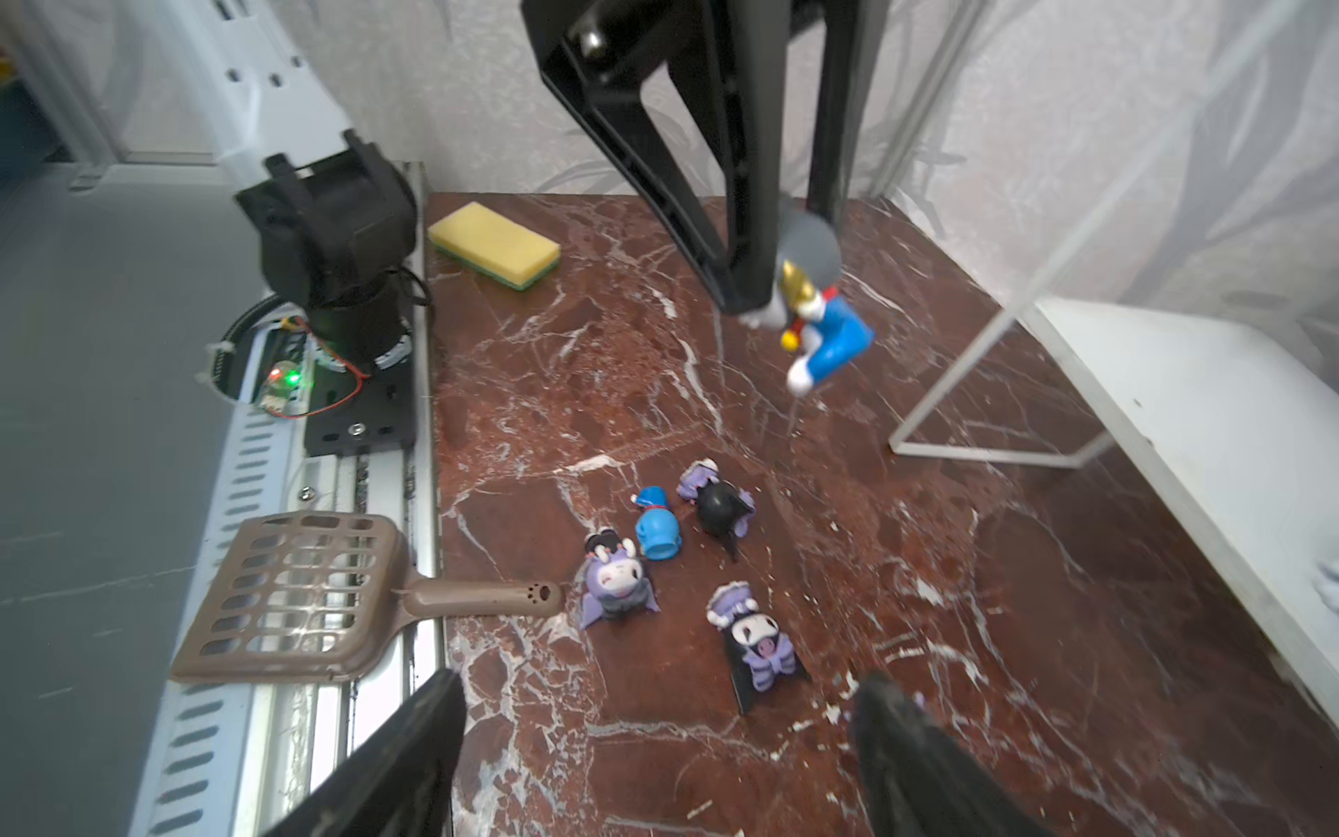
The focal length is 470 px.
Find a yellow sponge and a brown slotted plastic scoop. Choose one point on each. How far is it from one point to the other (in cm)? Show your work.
Yellow sponge: at (490, 242), depth ≈ 48.6 cm
Brown slotted plastic scoop: at (318, 588), depth ≈ 26.1 cm
Gap across the image ≈ 26.0 cm
Depth gap = 48.6 - 26.1 = 22.5 cm
Straight-line distance = √(gap across the image² + depth gap²) = √(26.0² + 22.5²) = 34.4 cm
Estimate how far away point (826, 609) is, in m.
0.334
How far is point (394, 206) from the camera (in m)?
0.295
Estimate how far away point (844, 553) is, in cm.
36.3
